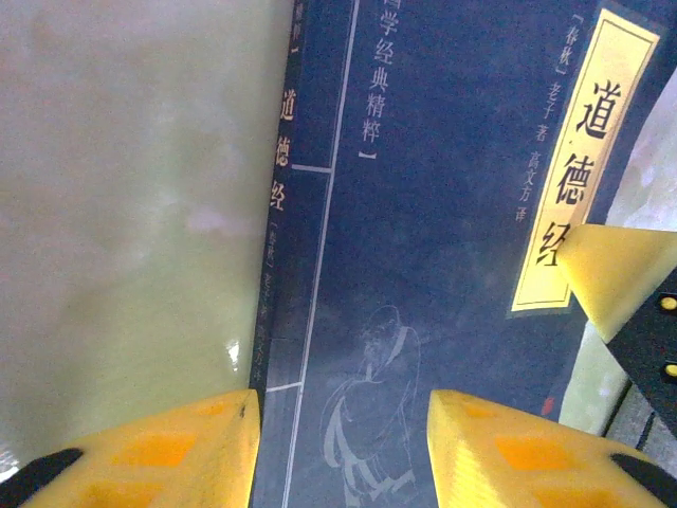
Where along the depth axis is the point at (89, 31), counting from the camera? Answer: 6.4 centimetres
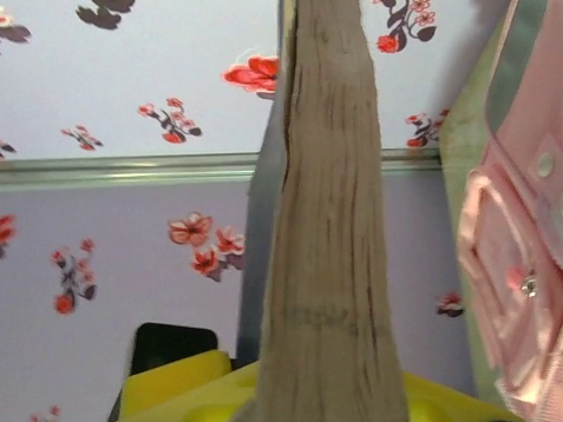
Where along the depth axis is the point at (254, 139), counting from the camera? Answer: 69.9 centimetres
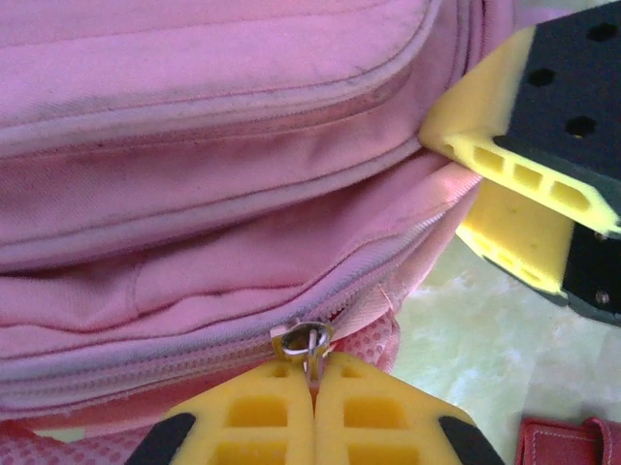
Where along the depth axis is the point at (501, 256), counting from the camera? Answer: 16.2 centimetres
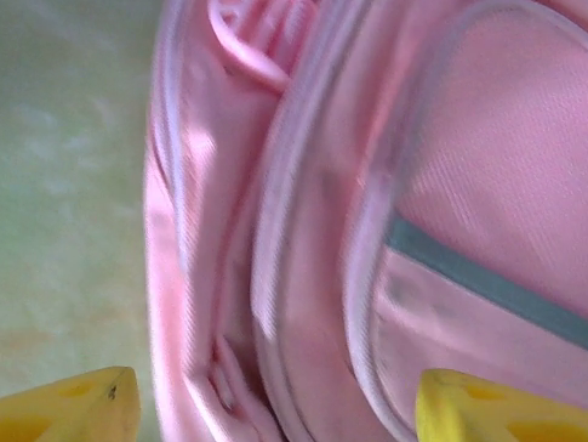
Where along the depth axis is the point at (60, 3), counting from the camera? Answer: 15.3 centimetres
